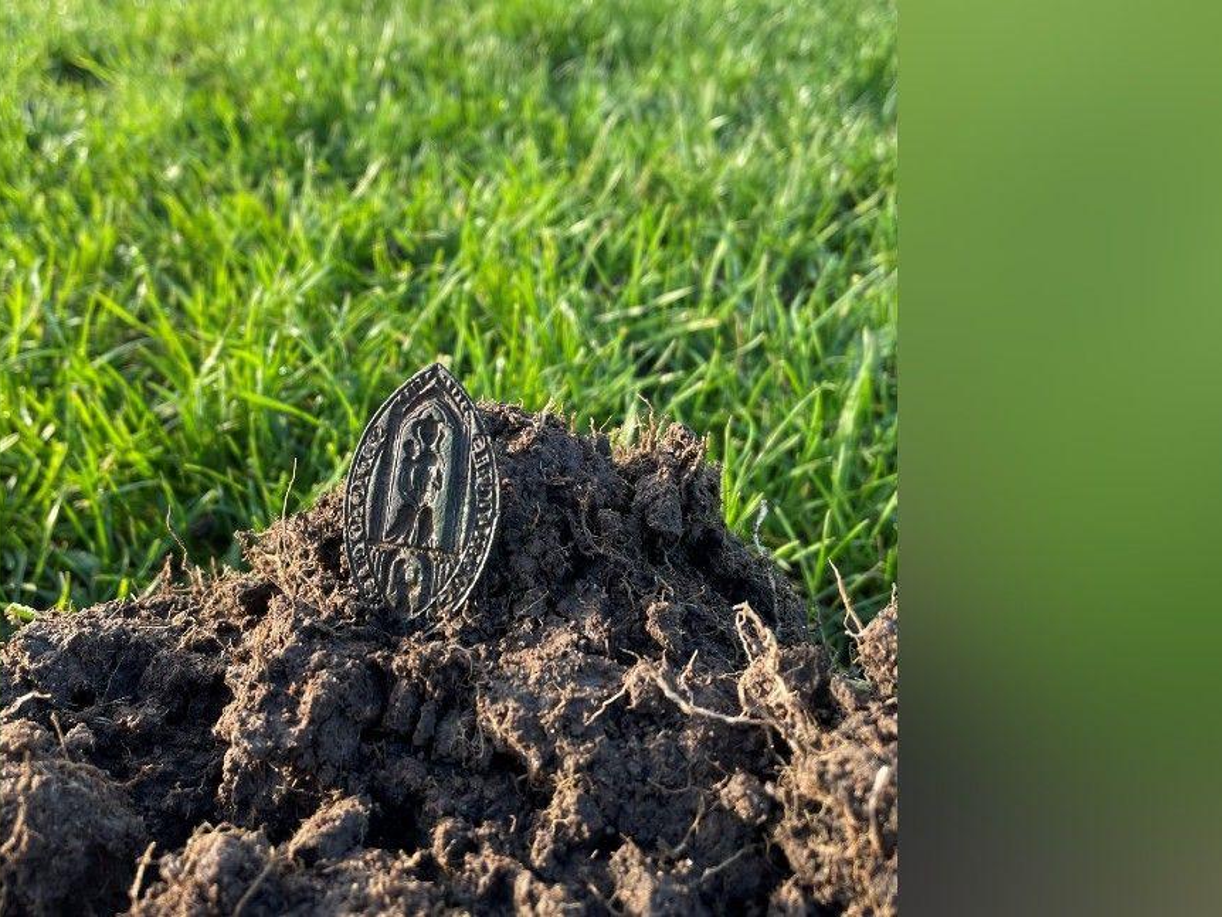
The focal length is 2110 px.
With the gripper opened to 0.038m, will the pointed oval shape fit between the fingers?
[1] Yes
[2] No
Answer: 1
how long is the pointed oval shape actually, not in the image
[1] 0.021m
[2] 0.041m
Answer: 2
